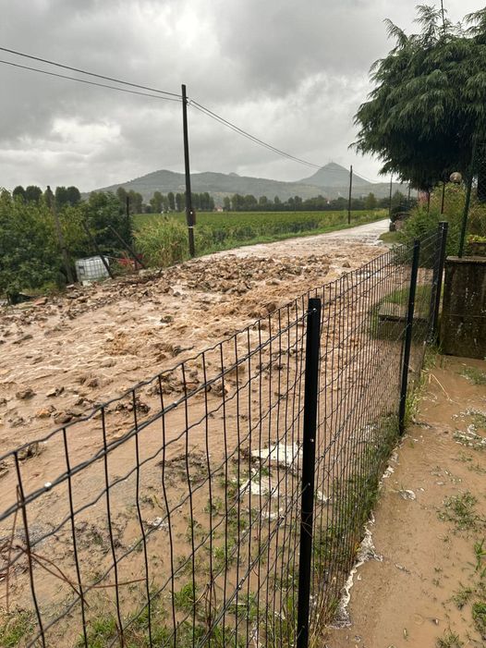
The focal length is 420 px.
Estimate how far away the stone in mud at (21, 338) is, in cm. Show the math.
Edges: (12, 342), (32, 335)
True size ≈ 34.1 cm
Size in the image = √((32 - 12)² + (342 - 335)²) = 21 px
Distance from the camera = focal length · true size / size in the image = 420 · 34.1 / 21 = 682.0 cm
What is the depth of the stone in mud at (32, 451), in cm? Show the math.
Edges: (17, 456), (43, 446)
True size ≈ 24.4 cm
Size in the image = √((43 - 17)² + (456 - 446)²) = 28 px
Distance from the camera = focal length · true size / size in the image = 420 · 24.4 / 28 = 366.0 cm
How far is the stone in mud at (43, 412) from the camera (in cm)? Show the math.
Edges: (34, 415), (55, 410)
True size ≈ 21.9 cm
Size in the image = √((55 - 34)² + (415 - 410)²) = 22 px
Distance from the camera = focal length · true size / size in the image = 420 · 21.9 / 22 = 418.1 cm
